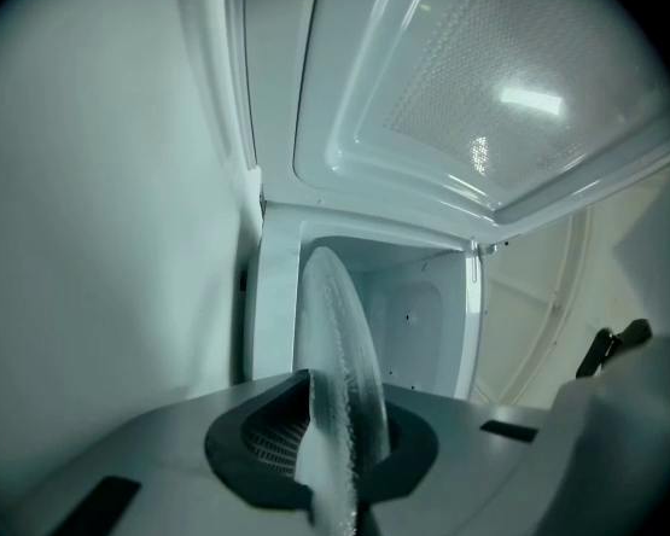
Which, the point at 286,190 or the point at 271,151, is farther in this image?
the point at 286,190

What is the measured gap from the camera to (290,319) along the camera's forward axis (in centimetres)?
11.8

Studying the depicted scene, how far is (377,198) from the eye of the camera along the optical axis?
11.5cm

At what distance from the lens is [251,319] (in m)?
0.115

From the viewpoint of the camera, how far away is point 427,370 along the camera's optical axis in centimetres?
21.1

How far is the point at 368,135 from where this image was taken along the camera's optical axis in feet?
0.261

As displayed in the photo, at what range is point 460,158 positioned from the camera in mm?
87

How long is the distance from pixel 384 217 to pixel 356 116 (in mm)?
85

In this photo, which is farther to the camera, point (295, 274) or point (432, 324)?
point (432, 324)

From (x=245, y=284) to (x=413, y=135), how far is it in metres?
0.152

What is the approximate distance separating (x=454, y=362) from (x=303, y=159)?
0.226 m

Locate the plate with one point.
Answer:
[339, 367]

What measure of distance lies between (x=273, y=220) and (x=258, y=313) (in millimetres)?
67

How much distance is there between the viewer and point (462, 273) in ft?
0.573

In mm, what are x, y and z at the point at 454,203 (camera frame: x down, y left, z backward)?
(-46, -85, -116)

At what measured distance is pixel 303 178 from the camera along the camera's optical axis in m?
0.097

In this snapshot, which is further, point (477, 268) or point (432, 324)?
point (432, 324)

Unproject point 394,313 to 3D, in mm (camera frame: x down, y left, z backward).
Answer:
(81, -108, -319)
